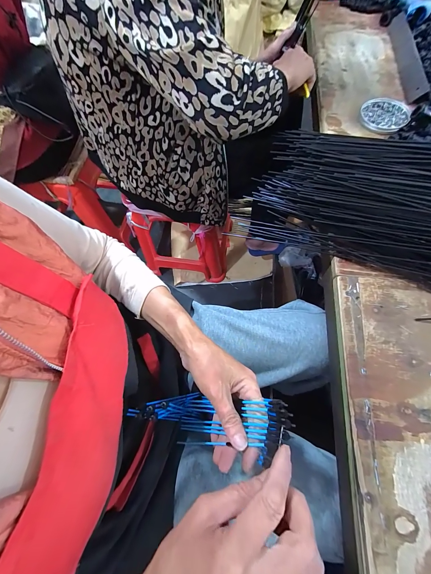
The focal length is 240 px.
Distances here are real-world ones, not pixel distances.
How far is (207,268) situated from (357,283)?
30.53 inches

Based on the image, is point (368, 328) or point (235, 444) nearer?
point (235, 444)

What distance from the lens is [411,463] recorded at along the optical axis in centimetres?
26.2

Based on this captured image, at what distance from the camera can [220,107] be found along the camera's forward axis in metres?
0.355

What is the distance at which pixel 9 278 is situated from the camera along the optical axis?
17.4cm

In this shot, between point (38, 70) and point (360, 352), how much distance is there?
38.66 inches

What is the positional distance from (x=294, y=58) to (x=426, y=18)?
0.351 m

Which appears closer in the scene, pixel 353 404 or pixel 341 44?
pixel 353 404

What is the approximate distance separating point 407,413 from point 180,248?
109.0 cm

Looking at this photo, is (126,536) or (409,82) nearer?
(126,536)

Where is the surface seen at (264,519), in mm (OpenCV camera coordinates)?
(34, 158, 163)

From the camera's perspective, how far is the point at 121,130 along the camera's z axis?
540 mm

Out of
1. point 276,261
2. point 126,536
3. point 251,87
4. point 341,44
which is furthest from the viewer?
point 276,261

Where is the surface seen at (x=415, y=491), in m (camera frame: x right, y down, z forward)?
(0.211, 0.216, 0.252)

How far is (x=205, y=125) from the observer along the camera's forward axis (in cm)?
37.9

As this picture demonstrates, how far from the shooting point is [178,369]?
0.418 meters

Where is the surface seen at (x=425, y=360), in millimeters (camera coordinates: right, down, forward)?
(265, 93, 301)

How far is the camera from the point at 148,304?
13.15 inches

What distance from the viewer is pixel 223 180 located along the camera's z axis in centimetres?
63.1

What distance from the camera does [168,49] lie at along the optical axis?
1.080ft

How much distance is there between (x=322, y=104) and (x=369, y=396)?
55.1 cm

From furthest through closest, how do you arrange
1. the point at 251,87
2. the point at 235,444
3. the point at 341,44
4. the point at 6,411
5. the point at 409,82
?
the point at 341,44 → the point at 409,82 → the point at 251,87 → the point at 235,444 → the point at 6,411

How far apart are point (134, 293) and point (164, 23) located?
1.215 feet
